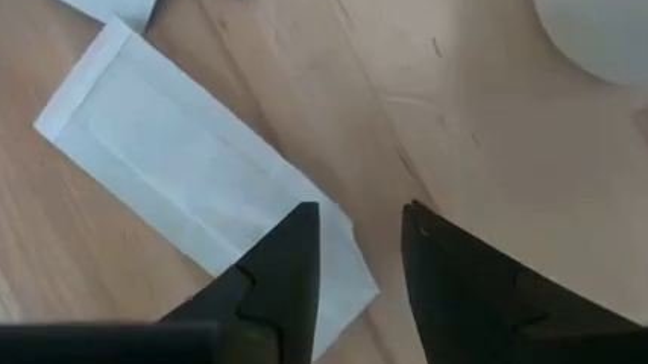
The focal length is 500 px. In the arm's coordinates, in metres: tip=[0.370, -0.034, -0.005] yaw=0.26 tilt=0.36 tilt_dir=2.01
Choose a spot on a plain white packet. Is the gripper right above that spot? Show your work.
Plain white packet: at (195, 173)
Spot straight below the gripper: (373, 216)
Offset right in the image ≈ -0.042 m
Offset up in the image ≈ 0.009 m
Image right, in the arm's axes = (cos(yaw), sin(yaw)) = (cos(0.26), sin(0.26)) = (0.966, 0.257)
Image up, in the arm's axes = (-sin(yaw), cos(yaw)) = (-0.257, 0.966)
Move = offset right * image right + offset up * image up = -0.042 * (0.966, 0.257) + 0.009 * (-0.257, 0.966) = (-0.043, -0.002) m
Target = tip + move = (0.370, -0.034) + (-0.043, -0.002) = (0.327, -0.036) m
Length of the move = sqrt((-0.043)^2 + (-0.002)^2) = 0.043 m
Lined up (within 0.02 m)? 0.043 >= 0.02, so no
